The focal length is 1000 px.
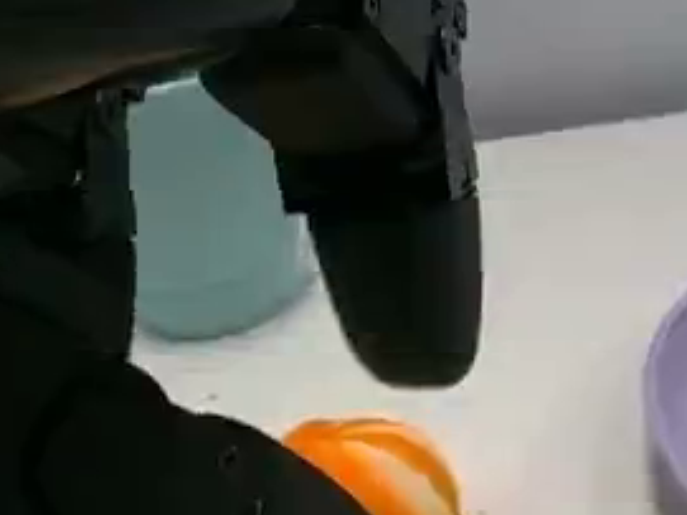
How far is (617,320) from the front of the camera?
1.070ft

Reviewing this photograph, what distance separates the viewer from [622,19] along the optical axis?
53.0 cm

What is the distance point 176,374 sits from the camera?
343 millimetres

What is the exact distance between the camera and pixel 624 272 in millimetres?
354

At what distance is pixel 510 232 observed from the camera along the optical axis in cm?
39.9

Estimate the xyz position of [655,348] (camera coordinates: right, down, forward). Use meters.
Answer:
(0.081, 0.024, 0.262)

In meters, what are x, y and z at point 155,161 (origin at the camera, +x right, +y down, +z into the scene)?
(-0.061, -0.031, 0.322)

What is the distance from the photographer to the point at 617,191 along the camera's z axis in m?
0.421

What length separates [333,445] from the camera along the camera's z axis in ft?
0.728

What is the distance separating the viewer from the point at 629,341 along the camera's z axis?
0.314m

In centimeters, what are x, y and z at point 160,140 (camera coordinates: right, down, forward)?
(-5.8, -3.7, 31.9)

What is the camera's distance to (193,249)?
13.49 inches
